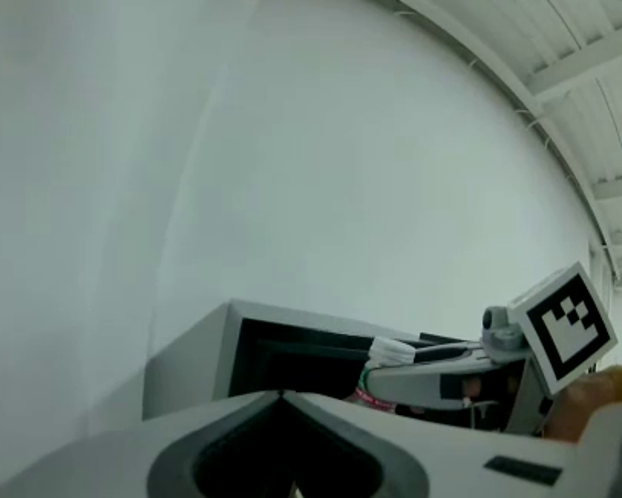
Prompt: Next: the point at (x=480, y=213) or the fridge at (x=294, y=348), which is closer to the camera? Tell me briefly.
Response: The fridge at (x=294, y=348), it seems.

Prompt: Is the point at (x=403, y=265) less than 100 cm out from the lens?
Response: Yep

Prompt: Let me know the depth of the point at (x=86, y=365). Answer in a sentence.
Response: It's 33.8 cm away.

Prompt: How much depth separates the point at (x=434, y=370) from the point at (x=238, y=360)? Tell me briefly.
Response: Just about 6.8 cm.

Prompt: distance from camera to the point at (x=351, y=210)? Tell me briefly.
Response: Roughly 71.1 cm from the viewpoint.

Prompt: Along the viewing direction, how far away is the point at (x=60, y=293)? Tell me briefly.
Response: Roughly 27.6 cm.

